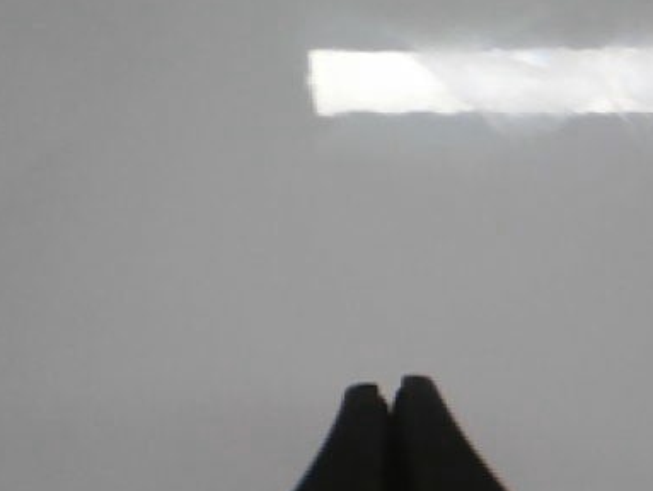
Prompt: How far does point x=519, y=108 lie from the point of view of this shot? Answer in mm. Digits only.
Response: 317

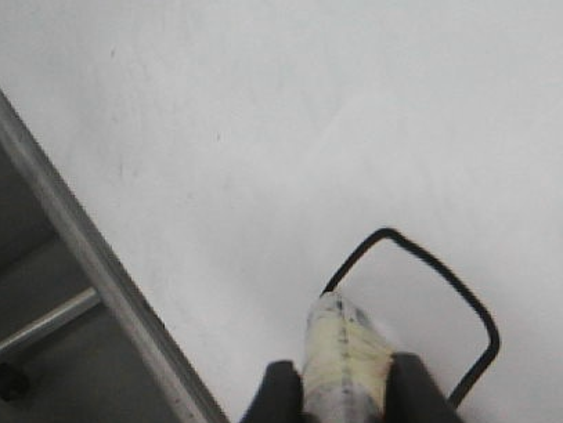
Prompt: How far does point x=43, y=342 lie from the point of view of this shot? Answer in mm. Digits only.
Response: 1268

